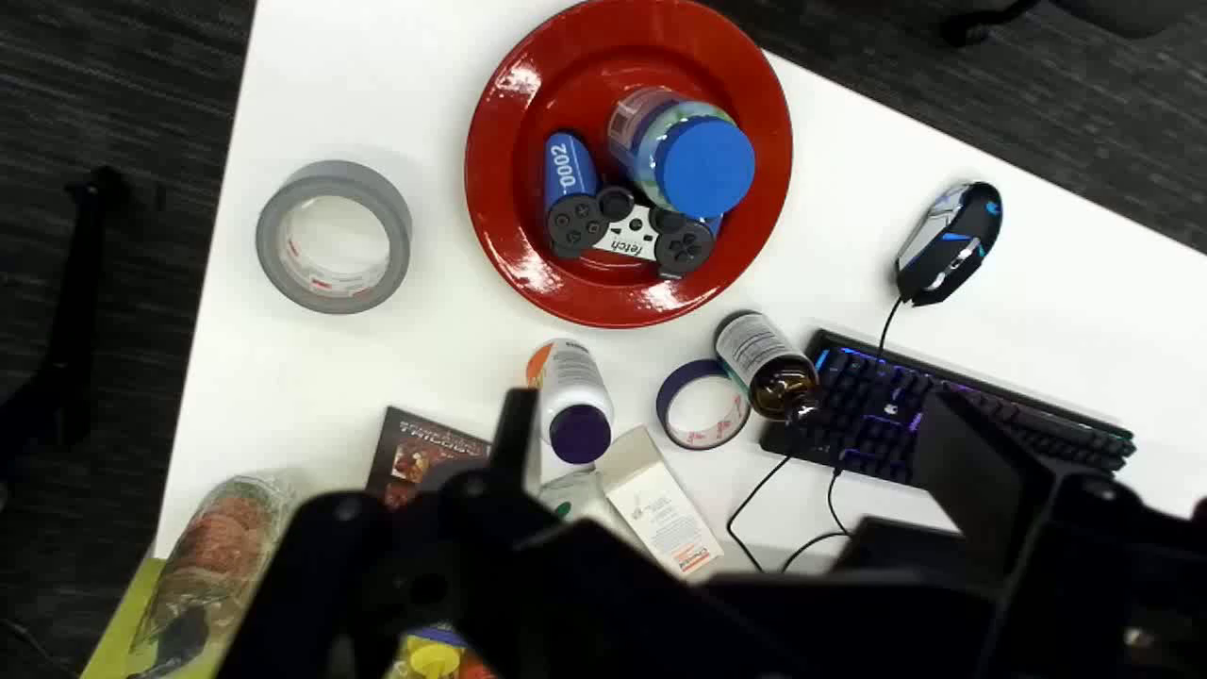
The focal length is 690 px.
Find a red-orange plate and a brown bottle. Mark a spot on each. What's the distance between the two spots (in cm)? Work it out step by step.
Red-orange plate: at (509, 217), depth ≈ 52.6 cm
Brown bottle: at (759, 353), depth ≈ 57.1 cm
Offset across the image ≈ 22.5 cm
Depth offset = 57.1 − 52.6 = 4.5 cm
Total distance = √(offset across the image² + depth offset²) = √(22.5² + 4.5²) = 22.9 cm
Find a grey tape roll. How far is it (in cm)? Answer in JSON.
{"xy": [330, 179], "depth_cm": 47.0}
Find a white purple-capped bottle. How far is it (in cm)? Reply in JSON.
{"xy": [572, 387], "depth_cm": 53.3}
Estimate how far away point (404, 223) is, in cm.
49.4
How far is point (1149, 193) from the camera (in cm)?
163.8
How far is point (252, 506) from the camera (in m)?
0.568
